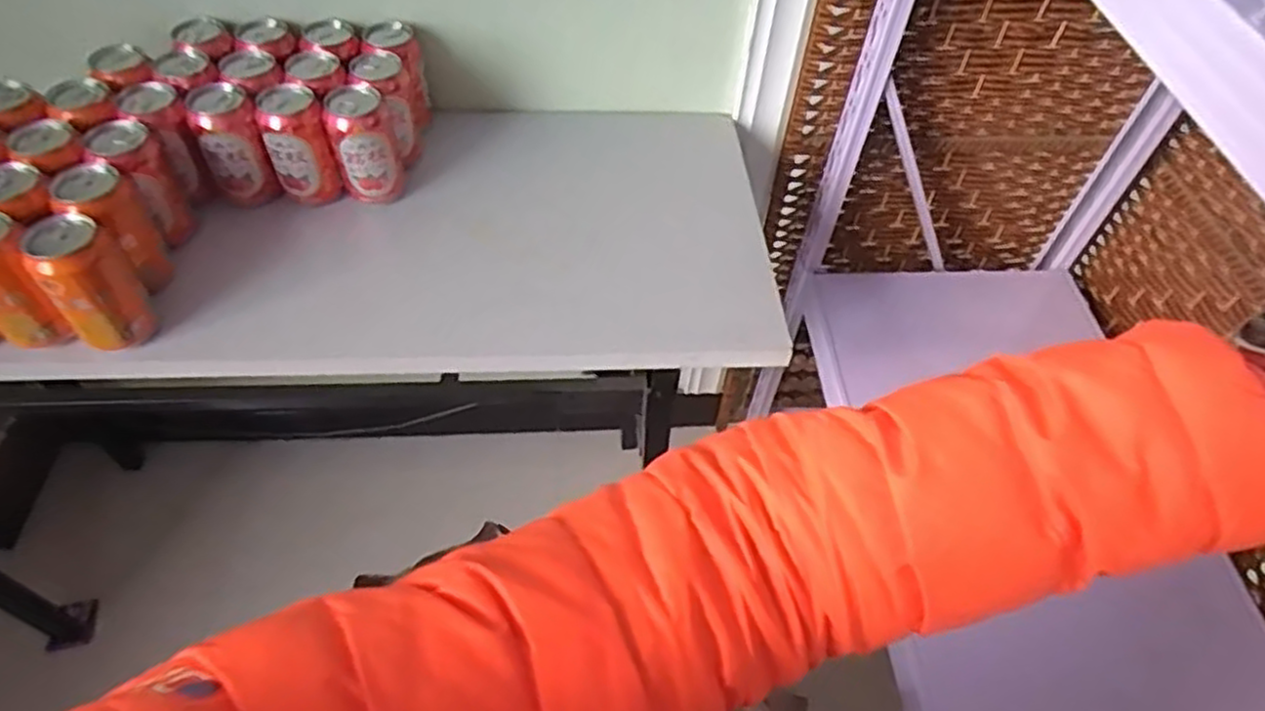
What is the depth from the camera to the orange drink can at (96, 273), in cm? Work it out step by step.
Opposite edges: (42, 219), (137, 345)
Physical size across the line of sight ≈ 13.9 cm
Size in pixels = √((137 − 42)² + (345 − 219)²) = 158 px
Focal length ≈ 740 px
Distance from the camera = focal length × physical size / size in pixels = 740 × 13.9 / 158 = 65.1 cm
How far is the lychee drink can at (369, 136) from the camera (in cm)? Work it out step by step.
Opposite edges: (344, 85), (384, 203)
Physical size across the line of sight ≈ 13.3 cm
Size in pixels = √((384 − 344)² + (203 − 85)²) = 125 px
Distance from the camera = focal length × physical size / size in pixels = 740 × 13.3 / 125 = 78.7 cm
